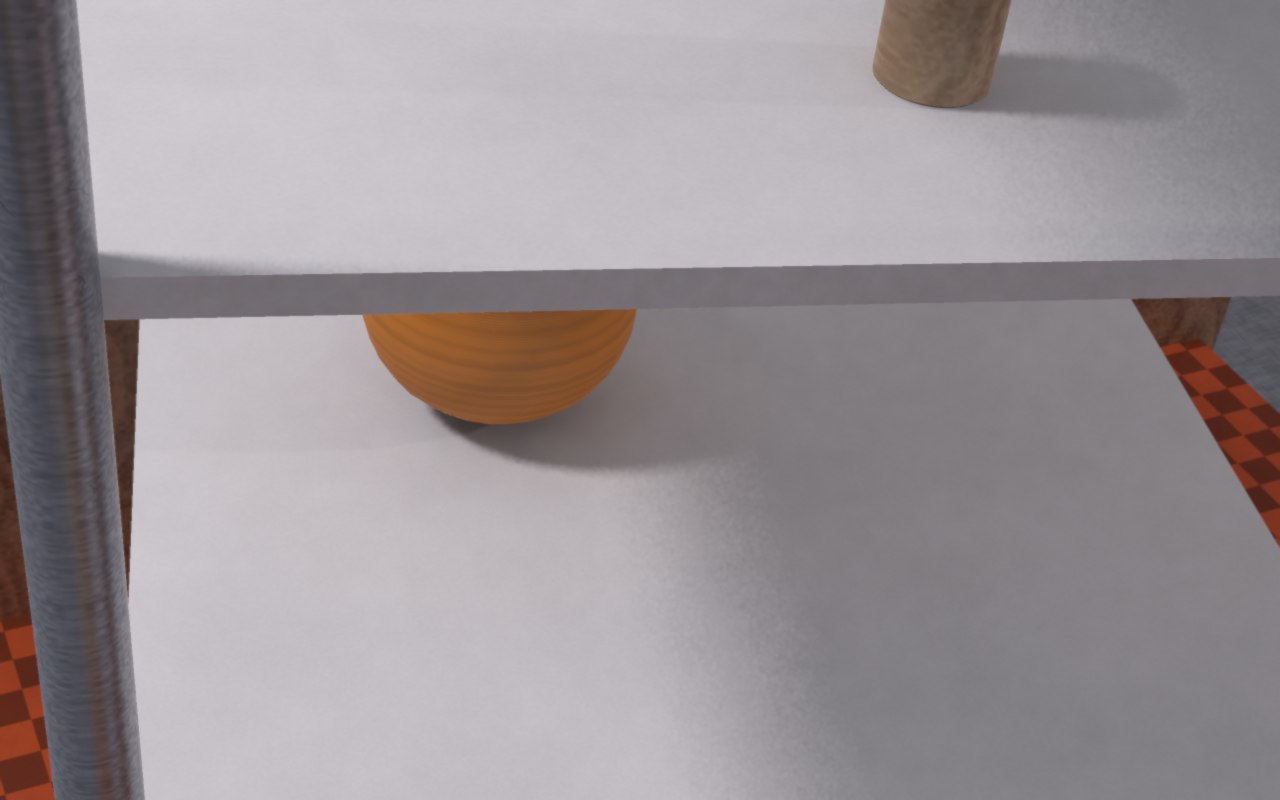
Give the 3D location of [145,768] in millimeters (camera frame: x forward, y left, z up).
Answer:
(358, 89, -66)

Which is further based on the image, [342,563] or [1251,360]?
[1251,360]

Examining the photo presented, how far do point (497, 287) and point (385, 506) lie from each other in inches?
6.59

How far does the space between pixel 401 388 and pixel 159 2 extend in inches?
6.24

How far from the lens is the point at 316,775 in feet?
1.18

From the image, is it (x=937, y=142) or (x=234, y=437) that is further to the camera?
(x=234, y=437)

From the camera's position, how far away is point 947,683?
0.40 metres

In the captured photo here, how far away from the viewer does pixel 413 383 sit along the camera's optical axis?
42.3 centimetres

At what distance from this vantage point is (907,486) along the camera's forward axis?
44.0 centimetres

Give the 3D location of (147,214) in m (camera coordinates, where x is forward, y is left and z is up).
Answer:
(0.259, 0.064, 0.024)

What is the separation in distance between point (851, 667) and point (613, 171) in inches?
5.96

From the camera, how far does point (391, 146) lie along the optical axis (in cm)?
27.8

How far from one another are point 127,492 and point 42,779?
0.11 metres

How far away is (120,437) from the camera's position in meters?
0.73

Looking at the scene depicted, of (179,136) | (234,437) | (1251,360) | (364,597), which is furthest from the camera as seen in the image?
(1251,360)

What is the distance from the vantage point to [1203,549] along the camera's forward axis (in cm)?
43.4

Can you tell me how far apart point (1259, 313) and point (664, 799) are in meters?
2.21

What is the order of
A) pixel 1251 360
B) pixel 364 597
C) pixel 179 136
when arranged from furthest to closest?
pixel 1251 360, pixel 364 597, pixel 179 136

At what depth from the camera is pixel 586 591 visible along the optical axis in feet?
1.33

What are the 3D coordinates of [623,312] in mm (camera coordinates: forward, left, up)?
(424, 4, 19)

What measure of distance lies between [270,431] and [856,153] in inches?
7.39

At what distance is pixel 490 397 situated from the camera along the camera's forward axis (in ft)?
1.37
